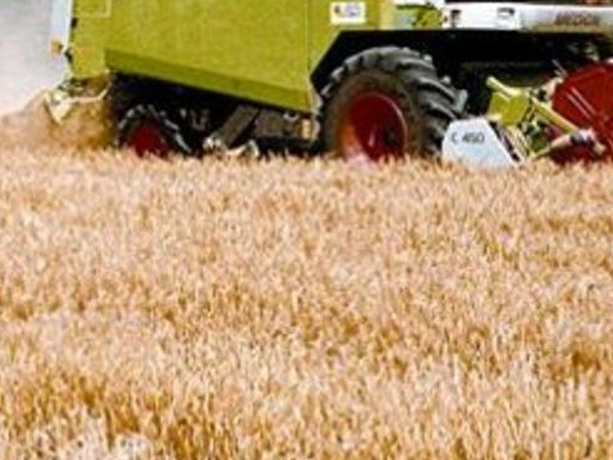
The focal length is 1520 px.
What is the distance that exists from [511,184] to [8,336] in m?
4.37

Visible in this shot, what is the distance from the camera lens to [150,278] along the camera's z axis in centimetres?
491

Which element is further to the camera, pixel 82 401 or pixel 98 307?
pixel 98 307

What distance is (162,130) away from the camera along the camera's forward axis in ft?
38.5

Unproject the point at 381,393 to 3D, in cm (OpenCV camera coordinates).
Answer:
(16, 35, 328)

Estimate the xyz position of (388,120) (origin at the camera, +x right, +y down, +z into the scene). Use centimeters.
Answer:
(52, -70, 976)

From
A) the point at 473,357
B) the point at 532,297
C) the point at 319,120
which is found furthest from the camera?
the point at 319,120

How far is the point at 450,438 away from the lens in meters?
2.89

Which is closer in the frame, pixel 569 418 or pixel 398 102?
pixel 569 418

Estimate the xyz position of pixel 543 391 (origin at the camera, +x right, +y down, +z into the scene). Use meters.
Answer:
(0.51, 0.35, 3.37)

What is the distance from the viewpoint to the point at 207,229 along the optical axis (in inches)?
248

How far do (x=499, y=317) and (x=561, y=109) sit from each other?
16.7 ft

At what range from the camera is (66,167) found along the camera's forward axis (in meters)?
10.3

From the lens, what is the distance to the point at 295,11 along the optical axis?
10333 mm

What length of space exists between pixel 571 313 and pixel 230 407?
1452 millimetres

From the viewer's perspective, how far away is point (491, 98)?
996 centimetres

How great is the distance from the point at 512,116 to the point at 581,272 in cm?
412

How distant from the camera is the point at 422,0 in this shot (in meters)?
9.74

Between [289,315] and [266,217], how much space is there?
99.0 inches

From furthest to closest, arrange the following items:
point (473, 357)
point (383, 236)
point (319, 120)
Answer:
point (319, 120) > point (383, 236) > point (473, 357)

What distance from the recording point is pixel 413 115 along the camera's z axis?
9.50 metres

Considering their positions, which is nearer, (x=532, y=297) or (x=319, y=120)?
(x=532, y=297)

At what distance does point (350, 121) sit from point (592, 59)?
7.06ft
